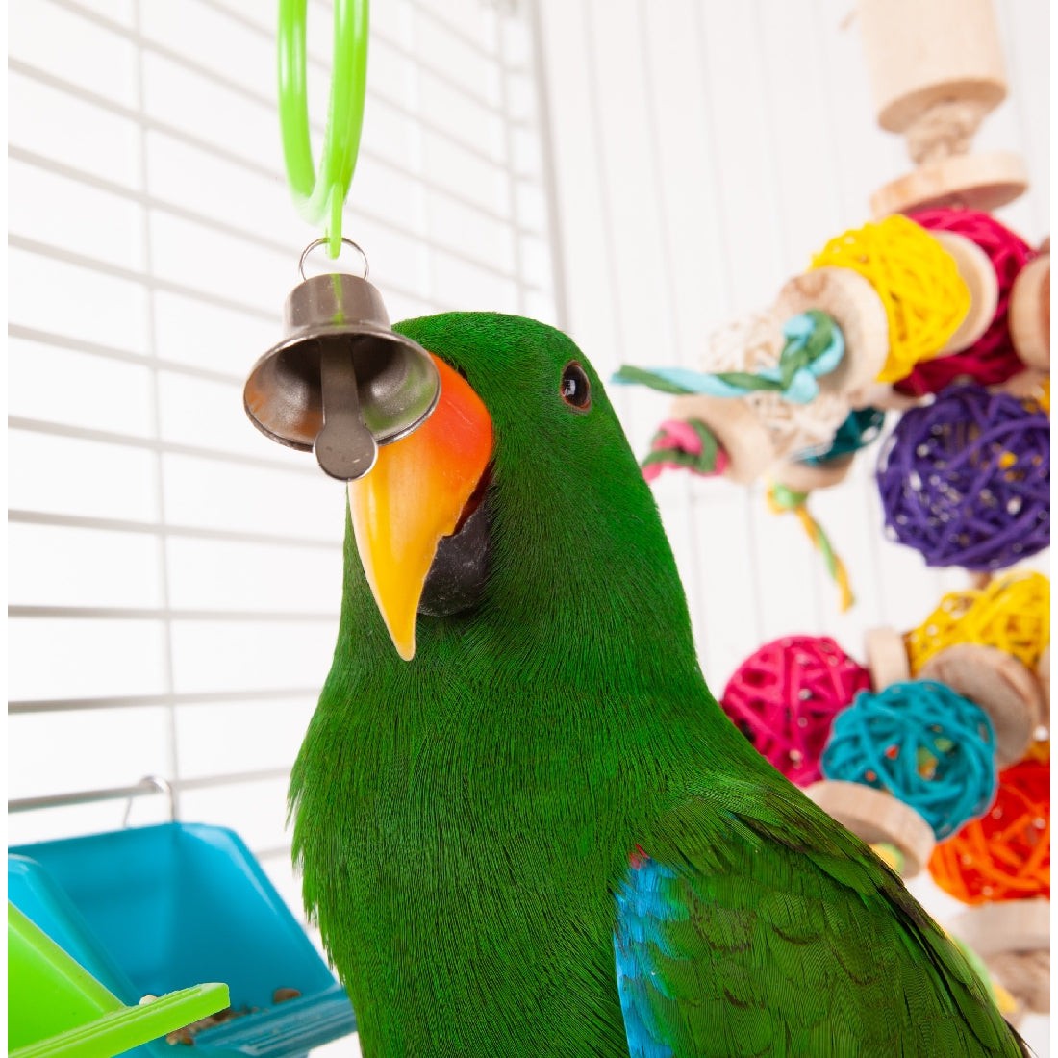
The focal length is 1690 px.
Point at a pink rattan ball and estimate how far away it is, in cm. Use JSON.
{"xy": [793, 700], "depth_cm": 44.2}
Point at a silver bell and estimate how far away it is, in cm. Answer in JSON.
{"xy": [340, 377], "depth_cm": 27.5}
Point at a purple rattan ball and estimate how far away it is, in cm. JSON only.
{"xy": [969, 480], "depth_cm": 44.6}
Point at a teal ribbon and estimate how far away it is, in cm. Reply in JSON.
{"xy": [782, 379], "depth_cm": 43.5}
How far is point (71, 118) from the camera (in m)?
0.439
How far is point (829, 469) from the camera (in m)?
0.489
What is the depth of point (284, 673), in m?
0.487
